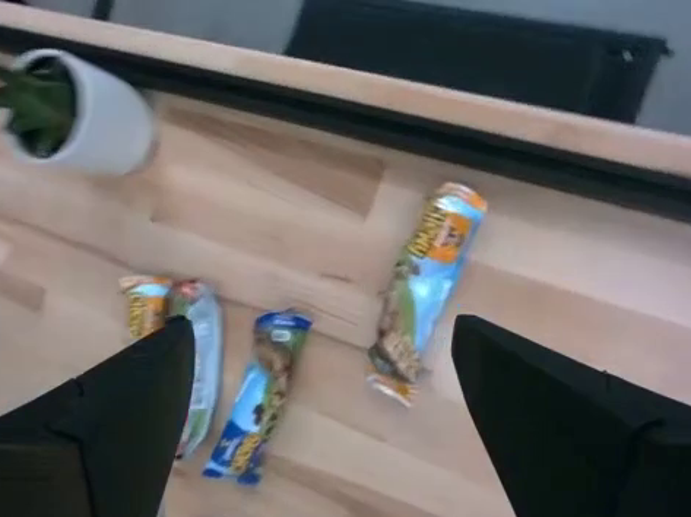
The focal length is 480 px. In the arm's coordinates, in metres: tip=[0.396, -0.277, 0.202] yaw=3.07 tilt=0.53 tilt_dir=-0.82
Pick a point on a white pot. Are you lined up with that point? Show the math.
White pot: pixel (107, 146)
Where the gripper would land: (434, 288)
Gap right in the image ≈ -0.214 m
Gap up in the image ≈ 0.095 m
Image right, in the arm's axes = (cos(yaw), sin(yaw)) = (cos(3.07), sin(3.07)) = (-0.997, 0.072)
Image up, in the arm's axes = (-sin(yaw), cos(yaw)) = (-0.072, -0.997)
Move = gap right × image right + gap up × image up = -0.214 × (-0.997, 0.072) + 0.095 × (-0.072, -0.997) = (0.207, -0.110) m
Target = tip + move = (0.396, -0.277) + (0.207, -0.110) = (0.603, -0.387) m
Distance to move = √(0.207² + (-0.110)²) = 0.234 m
Lined up (within 0.02 m)? 0.234 ≥ 0.02, so no
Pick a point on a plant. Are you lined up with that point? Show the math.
Plant: pixel (35, 95)
Where the gripper would land: (434, 288)
Gap right in the image ≈ -0.232 m
Gap up in the image ≈ 0.120 m
Image right, in the arm's axes = (cos(yaw), sin(yaw)) = (cos(3.07), sin(3.07)) = (-0.997, 0.072)
Image up, in the arm's axes = (-sin(yaw), cos(yaw)) = (-0.072, -0.997)
Move = gap right × image right + gap up × image up = -0.232 × (-0.997, 0.072) + 0.120 × (-0.072, -0.997) = (0.223, -0.136) m
Target = tip + move = (0.396, -0.277) + (0.223, -0.136) = (0.619, -0.413) m
Distance to move = √(0.223² + (-0.136)²) = 0.261 m
Lined up (within 0.02 m)? 0.261 ≥ 0.02, so no
